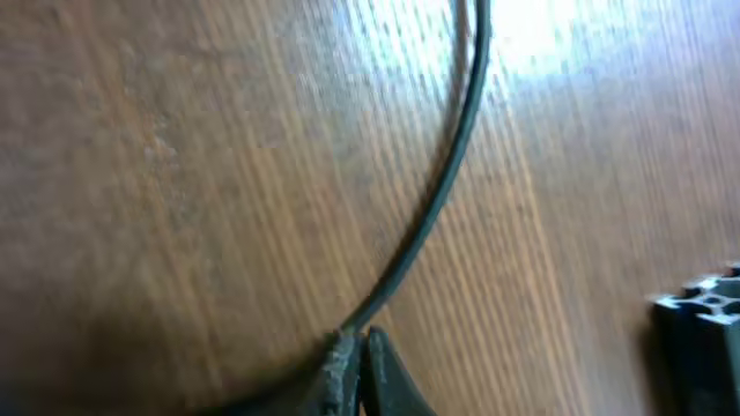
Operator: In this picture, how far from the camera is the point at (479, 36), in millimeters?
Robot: 105 millimeters.
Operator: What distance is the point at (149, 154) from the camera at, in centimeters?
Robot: 9.1 centimeters.
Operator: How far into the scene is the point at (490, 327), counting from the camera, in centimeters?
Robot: 11.2 centimeters.
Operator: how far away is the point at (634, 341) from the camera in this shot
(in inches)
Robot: 4.9 inches.
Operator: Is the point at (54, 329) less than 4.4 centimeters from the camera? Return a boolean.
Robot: False
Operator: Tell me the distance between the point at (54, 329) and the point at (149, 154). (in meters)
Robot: 0.048 meters.
